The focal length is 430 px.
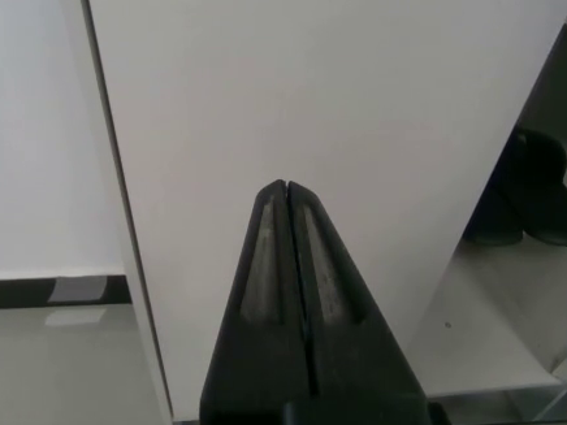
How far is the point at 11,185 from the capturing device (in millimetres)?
549

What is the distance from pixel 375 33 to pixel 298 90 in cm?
5.2

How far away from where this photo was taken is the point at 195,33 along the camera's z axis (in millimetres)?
219

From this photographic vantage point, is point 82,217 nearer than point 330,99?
No

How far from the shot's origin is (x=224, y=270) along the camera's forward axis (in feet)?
1.109

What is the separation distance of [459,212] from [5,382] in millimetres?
669

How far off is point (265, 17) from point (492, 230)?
328 millimetres

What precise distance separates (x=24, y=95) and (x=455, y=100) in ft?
1.539

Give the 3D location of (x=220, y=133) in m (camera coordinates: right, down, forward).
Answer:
(-0.039, -0.049, 0.258)

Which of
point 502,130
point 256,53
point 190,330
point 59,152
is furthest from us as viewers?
point 59,152

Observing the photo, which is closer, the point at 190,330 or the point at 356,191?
the point at 356,191

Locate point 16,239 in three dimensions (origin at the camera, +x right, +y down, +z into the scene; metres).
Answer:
(-0.406, 0.041, 0.608)

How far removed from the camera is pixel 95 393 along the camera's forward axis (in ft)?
1.996

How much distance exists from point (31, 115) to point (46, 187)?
11.1cm

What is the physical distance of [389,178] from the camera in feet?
0.997

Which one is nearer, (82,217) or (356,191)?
(356,191)

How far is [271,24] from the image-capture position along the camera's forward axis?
22.3 centimetres

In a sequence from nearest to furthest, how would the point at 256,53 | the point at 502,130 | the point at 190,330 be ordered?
the point at 256,53
the point at 502,130
the point at 190,330

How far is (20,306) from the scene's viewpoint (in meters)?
0.676

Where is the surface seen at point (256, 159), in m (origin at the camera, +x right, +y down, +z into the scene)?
(-0.018, -0.035, 0.275)

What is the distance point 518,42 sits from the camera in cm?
25.4

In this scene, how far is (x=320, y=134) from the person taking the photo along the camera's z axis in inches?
10.68

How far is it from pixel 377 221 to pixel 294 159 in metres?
0.091
